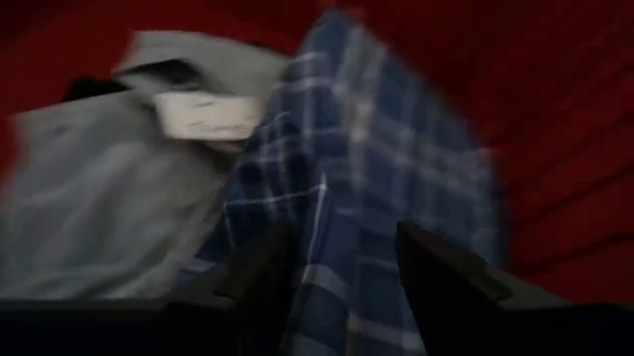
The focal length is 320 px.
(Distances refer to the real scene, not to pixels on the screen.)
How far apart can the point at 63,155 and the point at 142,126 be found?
0.117 feet

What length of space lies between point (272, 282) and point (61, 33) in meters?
0.310

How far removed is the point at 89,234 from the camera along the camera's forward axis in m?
0.131

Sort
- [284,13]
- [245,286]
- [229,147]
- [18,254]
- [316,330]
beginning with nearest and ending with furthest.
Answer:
[245,286] < [316,330] < [18,254] < [229,147] < [284,13]

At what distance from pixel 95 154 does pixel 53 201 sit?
0.088 feet

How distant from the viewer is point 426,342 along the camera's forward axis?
8.4 cm

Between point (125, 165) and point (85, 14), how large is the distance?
223 millimetres

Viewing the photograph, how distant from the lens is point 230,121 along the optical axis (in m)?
0.170

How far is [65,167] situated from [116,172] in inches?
0.86

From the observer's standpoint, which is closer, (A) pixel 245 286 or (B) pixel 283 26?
(A) pixel 245 286

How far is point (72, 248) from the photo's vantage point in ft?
0.414

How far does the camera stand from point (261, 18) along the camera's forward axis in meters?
0.343

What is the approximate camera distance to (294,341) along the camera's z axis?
84 mm

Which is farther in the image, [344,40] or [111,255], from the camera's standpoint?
[344,40]

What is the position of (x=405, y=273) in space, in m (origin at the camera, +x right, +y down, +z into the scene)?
(0.027, 0.029, 0.097)

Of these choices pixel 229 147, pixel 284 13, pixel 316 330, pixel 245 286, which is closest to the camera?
pixel 245 286

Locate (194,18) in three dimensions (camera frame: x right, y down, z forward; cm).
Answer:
(-12.2, -16.0, 32.3)

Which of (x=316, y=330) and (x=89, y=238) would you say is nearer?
(x=316, y=330)

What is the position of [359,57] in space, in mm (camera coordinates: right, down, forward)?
(25, -69, 185)

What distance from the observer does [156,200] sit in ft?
0.479

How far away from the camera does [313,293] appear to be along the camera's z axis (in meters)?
0.089

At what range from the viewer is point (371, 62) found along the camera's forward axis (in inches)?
7.56

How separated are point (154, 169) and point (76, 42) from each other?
0.196m
